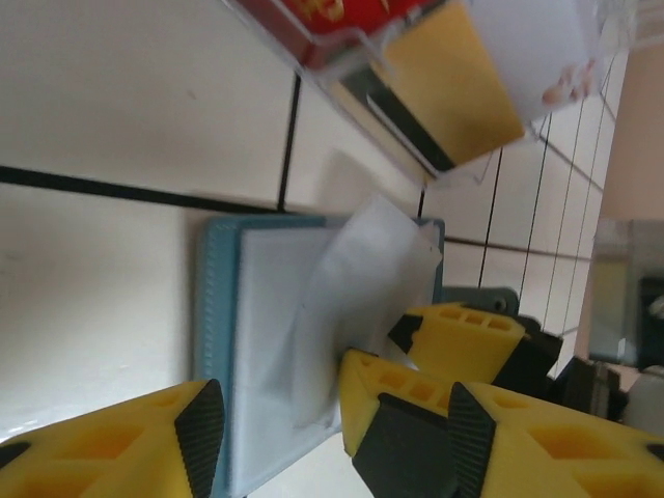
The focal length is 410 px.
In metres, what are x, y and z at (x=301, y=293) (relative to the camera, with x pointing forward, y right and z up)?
(0.152, -0.011, -0.015)

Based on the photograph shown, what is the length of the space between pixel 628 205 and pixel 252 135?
679 millimetres

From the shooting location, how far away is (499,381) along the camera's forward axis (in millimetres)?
187

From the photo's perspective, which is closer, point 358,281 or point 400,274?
point 358,281

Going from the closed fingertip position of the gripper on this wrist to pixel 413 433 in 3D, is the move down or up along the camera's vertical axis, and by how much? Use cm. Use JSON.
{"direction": "down", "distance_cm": 2.6}

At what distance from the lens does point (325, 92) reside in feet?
0.52

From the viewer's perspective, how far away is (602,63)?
0.553 feet

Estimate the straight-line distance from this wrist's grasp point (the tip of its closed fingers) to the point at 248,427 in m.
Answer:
0.06

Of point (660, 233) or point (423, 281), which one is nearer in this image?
point (660, 233)

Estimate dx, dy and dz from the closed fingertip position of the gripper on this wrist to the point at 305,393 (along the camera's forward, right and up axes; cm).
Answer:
(6.9, -1.1, -2.2)

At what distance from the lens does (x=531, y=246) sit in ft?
1.25

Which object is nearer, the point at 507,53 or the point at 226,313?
the point at 226,313

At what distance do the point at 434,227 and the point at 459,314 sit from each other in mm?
50

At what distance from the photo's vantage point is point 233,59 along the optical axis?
0.13 meters

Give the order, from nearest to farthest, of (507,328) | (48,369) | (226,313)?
(48,369) → (226,313) → (507,328)

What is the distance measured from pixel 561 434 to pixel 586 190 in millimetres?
535

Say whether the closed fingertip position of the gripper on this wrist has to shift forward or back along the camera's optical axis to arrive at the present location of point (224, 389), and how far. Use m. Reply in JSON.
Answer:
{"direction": "forward", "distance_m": 0.041}

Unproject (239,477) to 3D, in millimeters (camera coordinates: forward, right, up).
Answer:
(143, -32, -80)

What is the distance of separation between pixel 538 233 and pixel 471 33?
0.980ft

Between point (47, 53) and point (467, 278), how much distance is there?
259 millimetres

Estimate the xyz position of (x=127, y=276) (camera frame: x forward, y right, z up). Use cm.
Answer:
(11.6, -5.8, -0.7)

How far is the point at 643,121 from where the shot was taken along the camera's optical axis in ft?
2.02

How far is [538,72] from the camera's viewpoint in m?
0.17

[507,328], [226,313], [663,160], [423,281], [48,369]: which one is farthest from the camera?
[663,160]

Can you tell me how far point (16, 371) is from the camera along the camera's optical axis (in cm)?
10.0

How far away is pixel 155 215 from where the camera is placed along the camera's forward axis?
0.12 m

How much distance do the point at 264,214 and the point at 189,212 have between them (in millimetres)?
29
